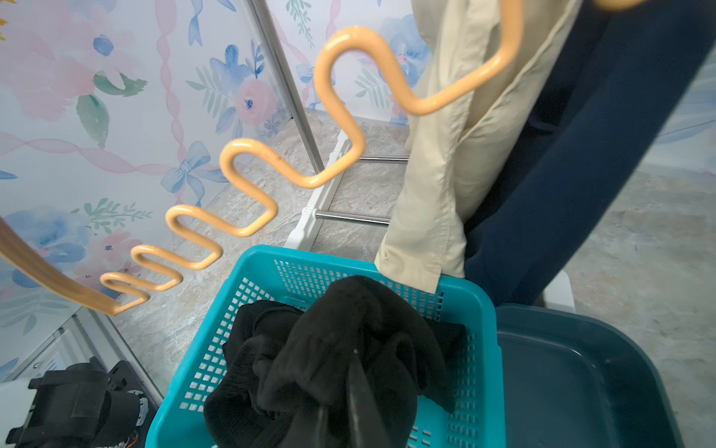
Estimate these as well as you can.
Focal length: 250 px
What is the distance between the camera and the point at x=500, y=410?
22.7 centimetres.

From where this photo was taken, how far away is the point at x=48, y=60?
40.9 centimetres.

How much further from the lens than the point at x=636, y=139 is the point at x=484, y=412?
11.3 centimetres.

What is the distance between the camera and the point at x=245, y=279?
39.1 centimetres.

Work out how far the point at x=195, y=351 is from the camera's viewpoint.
32.4 centimetres.

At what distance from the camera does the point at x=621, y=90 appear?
10.8 centimetres.

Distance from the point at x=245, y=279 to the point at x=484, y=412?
33.4 centimetres.

